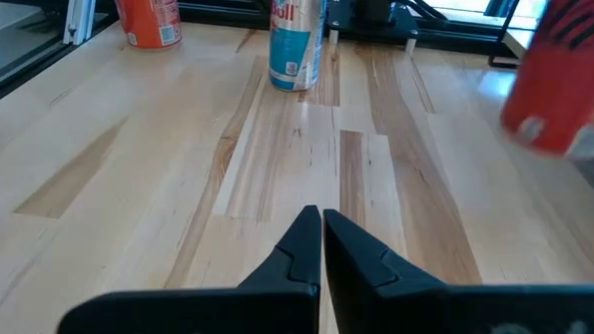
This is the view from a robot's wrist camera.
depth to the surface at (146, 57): 37.8 centimeters.
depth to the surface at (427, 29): 45.3 centimeters.
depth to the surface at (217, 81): 35.0 centimeters.
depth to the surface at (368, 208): 23.4 centimeters.
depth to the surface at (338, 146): 28.3 centimeters.
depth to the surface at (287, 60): 31.7 centimeters.
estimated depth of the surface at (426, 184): 25.5 centimeters.
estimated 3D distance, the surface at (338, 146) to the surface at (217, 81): 15.9 centimeters.
